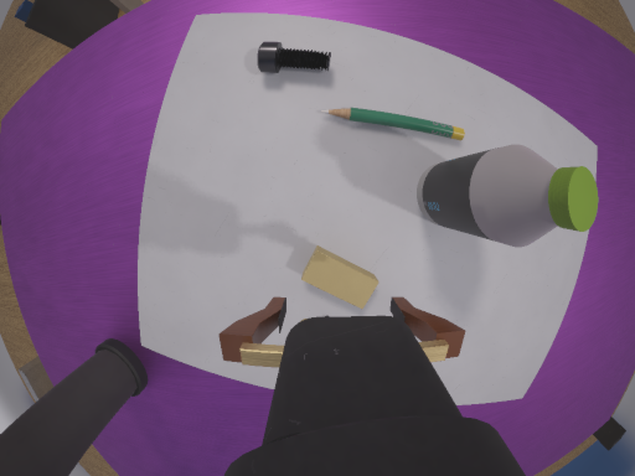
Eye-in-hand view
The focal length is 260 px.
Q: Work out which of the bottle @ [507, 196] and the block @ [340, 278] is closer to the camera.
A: bottle
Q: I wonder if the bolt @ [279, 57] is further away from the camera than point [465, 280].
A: No
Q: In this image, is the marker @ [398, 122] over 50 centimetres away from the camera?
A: No
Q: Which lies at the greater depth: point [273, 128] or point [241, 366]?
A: point [241, 366]
